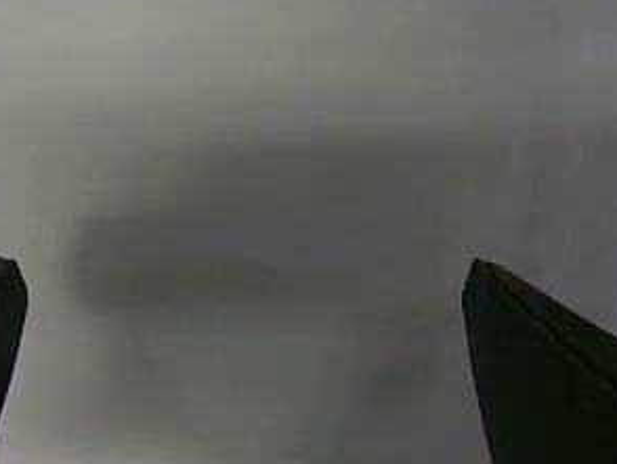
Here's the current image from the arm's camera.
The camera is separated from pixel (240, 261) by 6.7 in.
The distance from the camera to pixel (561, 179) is 6.1 in.
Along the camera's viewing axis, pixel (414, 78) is 5.9 in out.
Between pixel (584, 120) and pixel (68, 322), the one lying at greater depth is pixel (68, 322).
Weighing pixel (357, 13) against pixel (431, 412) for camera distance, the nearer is pixel (357, 13).
